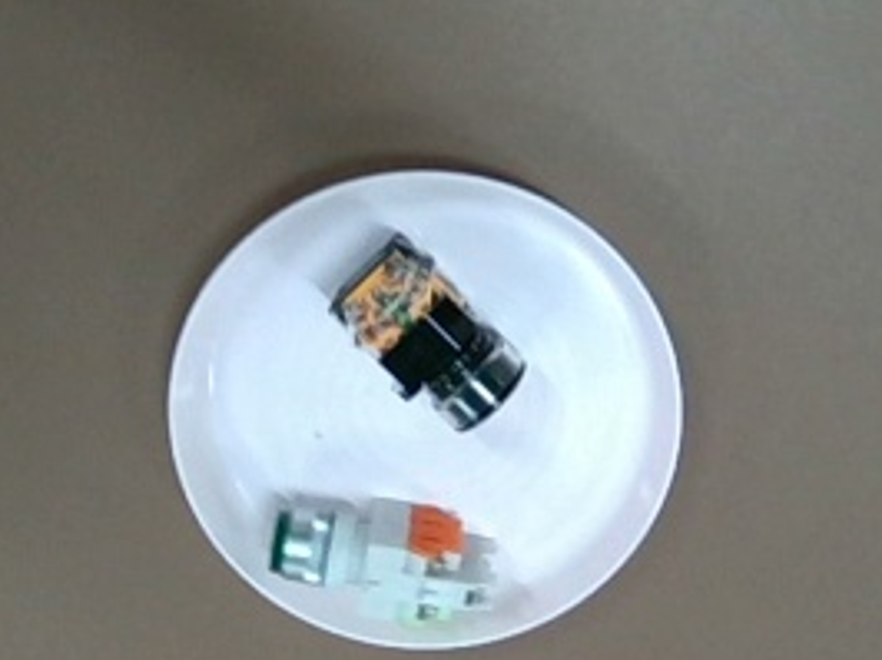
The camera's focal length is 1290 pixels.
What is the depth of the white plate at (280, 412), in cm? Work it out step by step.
Real size ≈ 18.6 cm
Opposite edges: (170, 411), (681, 411)
Apparent size = 681 − 170 = 511 px
Distance from the camera = focal length × real size ÷ apparent size = 1290 × 18.6 ÷ 511 = 47.0 cm
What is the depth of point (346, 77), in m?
0.45
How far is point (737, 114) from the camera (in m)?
0.45
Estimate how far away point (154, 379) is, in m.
0.47
